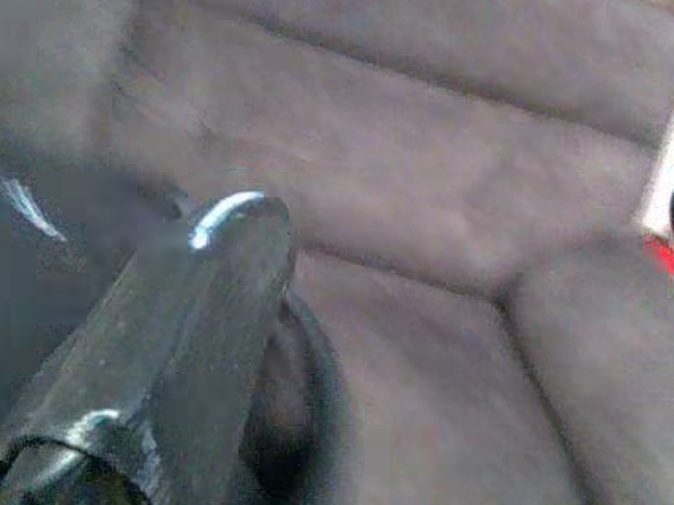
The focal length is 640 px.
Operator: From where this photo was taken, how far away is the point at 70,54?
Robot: 914 millimeters.
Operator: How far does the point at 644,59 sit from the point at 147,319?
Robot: 1061 millimeters.
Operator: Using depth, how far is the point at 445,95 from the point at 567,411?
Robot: 484 millimeters.
